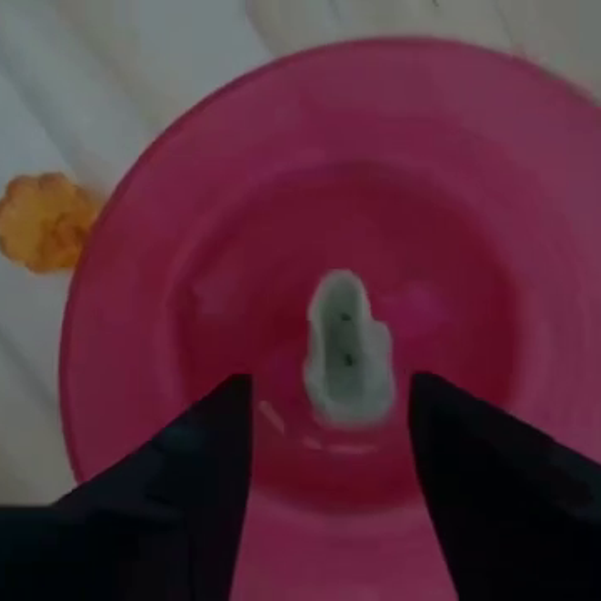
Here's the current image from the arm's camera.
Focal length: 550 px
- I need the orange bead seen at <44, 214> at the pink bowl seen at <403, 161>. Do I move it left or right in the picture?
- right
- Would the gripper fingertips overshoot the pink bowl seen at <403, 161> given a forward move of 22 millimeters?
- no
